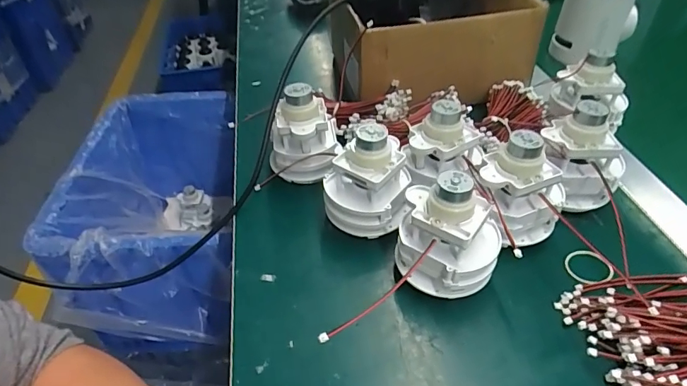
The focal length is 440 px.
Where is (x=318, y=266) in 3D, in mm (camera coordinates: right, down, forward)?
(-20, 58, 352)

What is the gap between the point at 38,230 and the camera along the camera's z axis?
2.068ft

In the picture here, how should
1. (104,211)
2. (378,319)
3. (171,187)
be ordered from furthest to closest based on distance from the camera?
1. (171,187)
2. (104,211)
3. (378,319)

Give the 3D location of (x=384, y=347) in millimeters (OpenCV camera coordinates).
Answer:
(27, 104, 299)

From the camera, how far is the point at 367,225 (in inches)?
13.71

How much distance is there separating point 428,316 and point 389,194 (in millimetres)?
95

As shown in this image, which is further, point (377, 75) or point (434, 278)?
point (377, 75)

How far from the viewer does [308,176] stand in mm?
410

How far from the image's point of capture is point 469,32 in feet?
1.382

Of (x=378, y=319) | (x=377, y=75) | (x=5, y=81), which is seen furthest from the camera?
(x=5, y=81)

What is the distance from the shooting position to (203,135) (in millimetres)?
927

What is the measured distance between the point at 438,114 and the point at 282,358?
0.216m

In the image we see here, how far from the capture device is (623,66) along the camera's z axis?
43.38 inches

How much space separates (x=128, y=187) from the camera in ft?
2.848

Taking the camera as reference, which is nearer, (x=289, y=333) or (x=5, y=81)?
(x=289, y=333)

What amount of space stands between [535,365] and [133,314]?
604 mm

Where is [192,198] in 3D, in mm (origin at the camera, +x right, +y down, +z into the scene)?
(-338, 12, 994)

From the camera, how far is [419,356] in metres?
0.293

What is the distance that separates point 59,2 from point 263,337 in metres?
2.610

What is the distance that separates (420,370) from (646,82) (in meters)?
1.157

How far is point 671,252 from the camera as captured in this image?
344 millimetres

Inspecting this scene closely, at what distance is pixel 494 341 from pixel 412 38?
278 mm

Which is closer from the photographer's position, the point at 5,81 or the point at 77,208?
the point at 77,208
